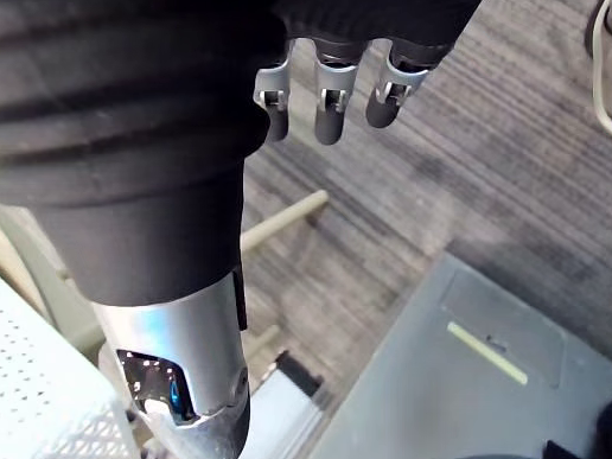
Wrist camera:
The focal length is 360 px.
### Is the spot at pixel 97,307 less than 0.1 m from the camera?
Yes

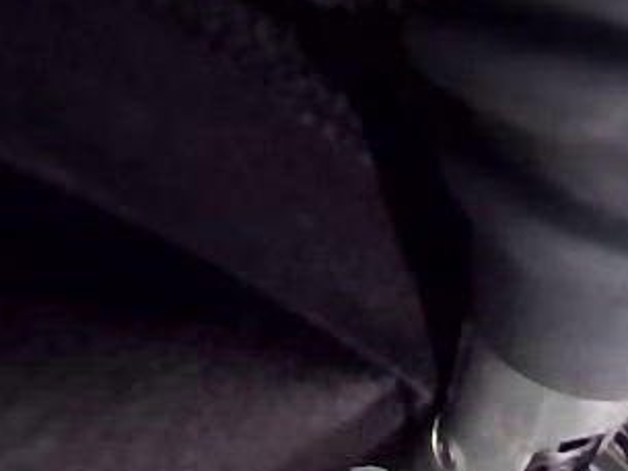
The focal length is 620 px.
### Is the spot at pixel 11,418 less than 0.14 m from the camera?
Yes

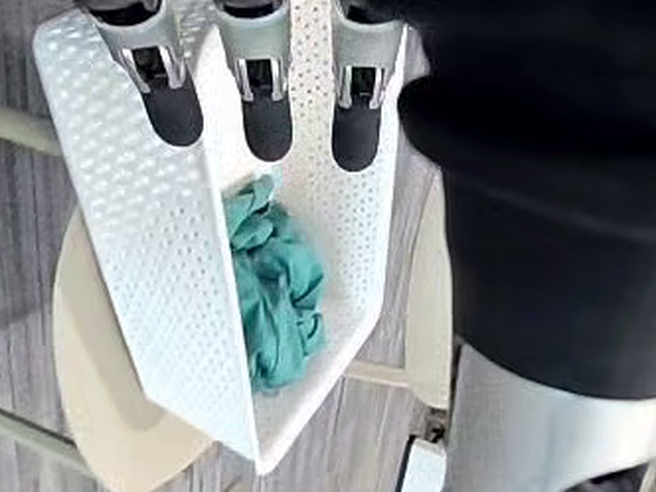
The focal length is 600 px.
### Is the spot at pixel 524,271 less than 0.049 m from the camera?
No

